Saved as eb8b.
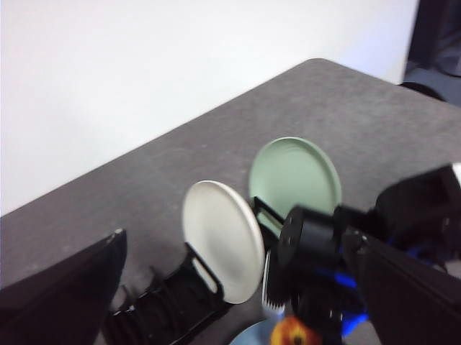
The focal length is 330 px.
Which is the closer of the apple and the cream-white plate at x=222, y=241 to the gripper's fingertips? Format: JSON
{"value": "apple"}
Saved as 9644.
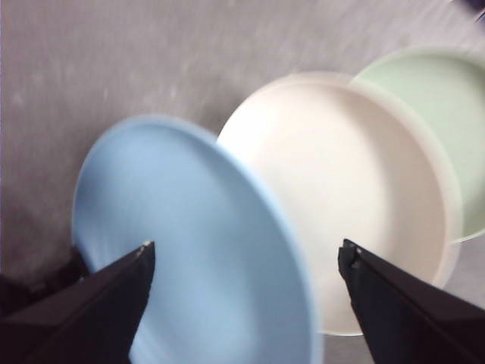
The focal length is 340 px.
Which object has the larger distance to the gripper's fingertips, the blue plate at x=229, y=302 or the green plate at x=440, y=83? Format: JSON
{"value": "green plate"}
